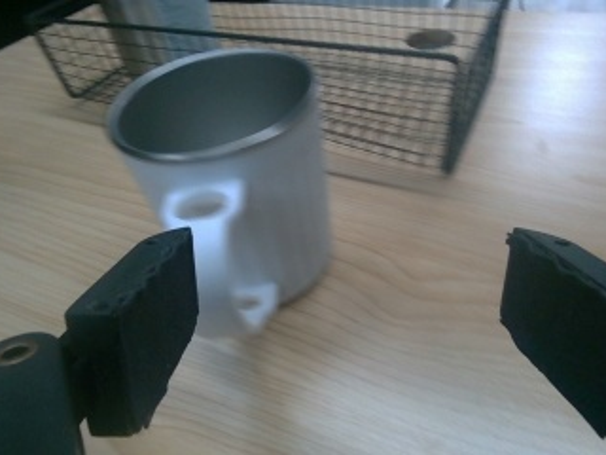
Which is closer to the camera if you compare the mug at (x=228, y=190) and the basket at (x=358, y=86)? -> mug
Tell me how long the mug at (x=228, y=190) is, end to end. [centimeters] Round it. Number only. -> 13
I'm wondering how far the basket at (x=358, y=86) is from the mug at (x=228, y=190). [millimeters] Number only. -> 256
